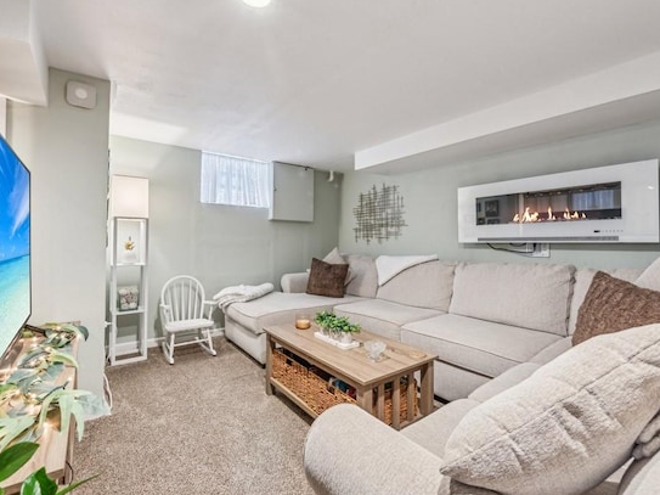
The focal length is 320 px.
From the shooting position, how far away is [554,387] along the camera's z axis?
2.14ft

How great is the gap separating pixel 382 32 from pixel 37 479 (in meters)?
1.97

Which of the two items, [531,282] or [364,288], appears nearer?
[531,282]

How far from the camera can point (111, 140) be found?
3089 millimetres

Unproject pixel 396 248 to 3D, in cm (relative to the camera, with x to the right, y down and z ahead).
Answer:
(84, 1, 407)

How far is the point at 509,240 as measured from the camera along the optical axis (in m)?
2.88

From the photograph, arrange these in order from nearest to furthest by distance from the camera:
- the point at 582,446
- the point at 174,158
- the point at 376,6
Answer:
the point at 582,446 → the point at 376,6 → the point at 174,158

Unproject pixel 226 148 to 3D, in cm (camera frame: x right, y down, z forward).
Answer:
(-119, -113, 360)

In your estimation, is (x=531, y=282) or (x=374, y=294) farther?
(x=374, y=294)

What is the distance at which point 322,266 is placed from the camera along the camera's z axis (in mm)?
3851

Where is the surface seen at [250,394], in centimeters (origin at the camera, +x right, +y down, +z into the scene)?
(-60, 110, 236)

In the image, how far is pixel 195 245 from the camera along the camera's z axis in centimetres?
363

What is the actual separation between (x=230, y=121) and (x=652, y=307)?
3010 mm

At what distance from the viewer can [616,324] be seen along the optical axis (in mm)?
1566

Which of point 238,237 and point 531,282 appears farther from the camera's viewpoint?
point 238,237

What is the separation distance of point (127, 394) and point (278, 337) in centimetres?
122

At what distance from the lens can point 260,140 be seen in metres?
3.27

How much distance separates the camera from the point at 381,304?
330 cm

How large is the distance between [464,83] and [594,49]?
65 cm

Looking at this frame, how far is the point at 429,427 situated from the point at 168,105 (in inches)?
107

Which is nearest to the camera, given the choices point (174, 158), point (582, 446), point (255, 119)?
point (582, 446)

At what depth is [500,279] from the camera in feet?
8.84

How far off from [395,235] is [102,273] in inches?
122
